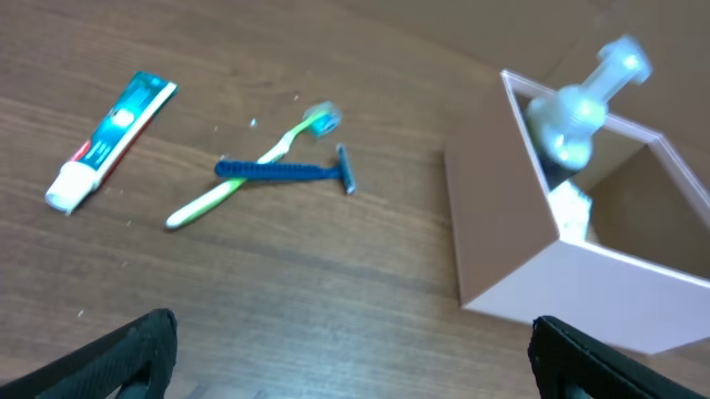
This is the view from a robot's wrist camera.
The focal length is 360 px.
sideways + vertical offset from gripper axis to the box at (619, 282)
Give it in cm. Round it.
16 cm to the right; 7 cm down
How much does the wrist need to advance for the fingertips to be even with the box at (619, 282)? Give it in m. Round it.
around 0.11 m
